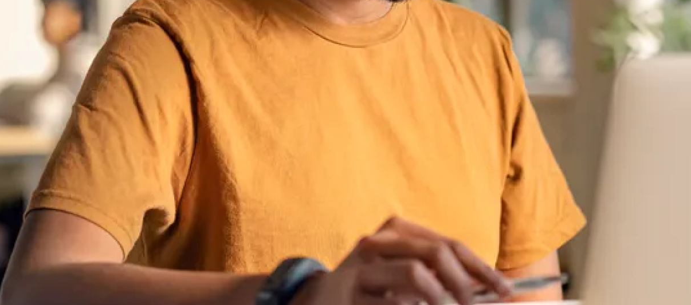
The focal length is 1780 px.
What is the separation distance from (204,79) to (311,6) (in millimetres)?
177

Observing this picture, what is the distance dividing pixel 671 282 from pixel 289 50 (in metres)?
0.72

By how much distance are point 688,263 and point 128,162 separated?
656mm

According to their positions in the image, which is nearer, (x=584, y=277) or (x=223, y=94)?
(x=584, y=277)

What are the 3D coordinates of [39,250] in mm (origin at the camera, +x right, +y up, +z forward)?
(-281, -91, 1624)

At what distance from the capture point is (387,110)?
6.08 ft

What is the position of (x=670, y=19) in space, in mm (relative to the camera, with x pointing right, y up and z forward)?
(749, 308, 4145)

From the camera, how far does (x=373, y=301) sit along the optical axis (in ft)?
4.29

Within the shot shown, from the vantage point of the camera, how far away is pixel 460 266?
4.23 ft

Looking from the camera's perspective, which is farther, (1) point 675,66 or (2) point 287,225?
(2) point 287,225

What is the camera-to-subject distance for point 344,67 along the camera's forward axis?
187 centimetres

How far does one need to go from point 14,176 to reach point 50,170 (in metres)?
6.94

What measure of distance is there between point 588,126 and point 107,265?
367cm

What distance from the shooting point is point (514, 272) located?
194cm

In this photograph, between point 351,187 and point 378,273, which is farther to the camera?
point 351,187

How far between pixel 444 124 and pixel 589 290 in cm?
70

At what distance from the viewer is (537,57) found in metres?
5.86

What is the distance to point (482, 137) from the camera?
1926 mm

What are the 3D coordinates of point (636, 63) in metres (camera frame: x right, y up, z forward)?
(0.19, 0.06, 1.15)

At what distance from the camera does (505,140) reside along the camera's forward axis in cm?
197

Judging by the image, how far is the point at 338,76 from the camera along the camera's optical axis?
6.09 feet
